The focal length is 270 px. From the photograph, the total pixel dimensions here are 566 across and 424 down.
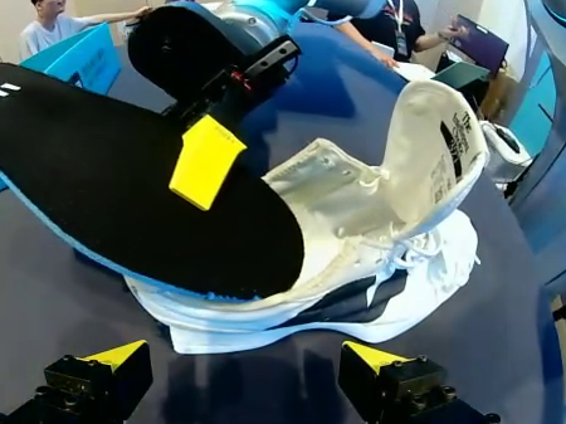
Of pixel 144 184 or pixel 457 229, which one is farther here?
pixel 457 229

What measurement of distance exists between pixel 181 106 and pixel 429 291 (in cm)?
22.8

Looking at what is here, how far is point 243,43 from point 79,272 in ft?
0.835

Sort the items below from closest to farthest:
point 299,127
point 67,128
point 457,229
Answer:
1. point 67,128
2. point 457,229
3. point 299,127

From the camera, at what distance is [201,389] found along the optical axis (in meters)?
0.158

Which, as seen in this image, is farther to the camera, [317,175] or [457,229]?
[457,229]

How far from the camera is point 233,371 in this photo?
0.170 metres

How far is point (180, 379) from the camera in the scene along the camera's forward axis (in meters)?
0.160

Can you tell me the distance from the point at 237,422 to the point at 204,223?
0.492ft

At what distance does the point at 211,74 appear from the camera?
16.1cm

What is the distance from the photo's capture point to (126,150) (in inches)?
3.70

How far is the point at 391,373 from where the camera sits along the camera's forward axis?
69mm

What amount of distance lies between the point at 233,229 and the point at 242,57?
0.389 feet

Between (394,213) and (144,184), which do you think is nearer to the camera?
(144,184)

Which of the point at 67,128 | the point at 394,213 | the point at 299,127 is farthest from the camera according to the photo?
the point at 299,127

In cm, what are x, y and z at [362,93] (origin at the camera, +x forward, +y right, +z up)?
(43.9, 15.0, 21.7)

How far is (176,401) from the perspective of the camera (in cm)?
14.9

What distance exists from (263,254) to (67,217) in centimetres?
9.2

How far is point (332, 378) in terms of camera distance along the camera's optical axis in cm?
17.3

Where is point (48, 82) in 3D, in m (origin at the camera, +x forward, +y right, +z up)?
(0.074, -0.101, 0.065)

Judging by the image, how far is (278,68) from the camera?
0.156m

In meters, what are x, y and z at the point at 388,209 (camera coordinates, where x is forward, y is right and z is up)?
(0.164, 0.068, 0.003)

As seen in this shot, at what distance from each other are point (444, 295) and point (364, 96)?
0.373m
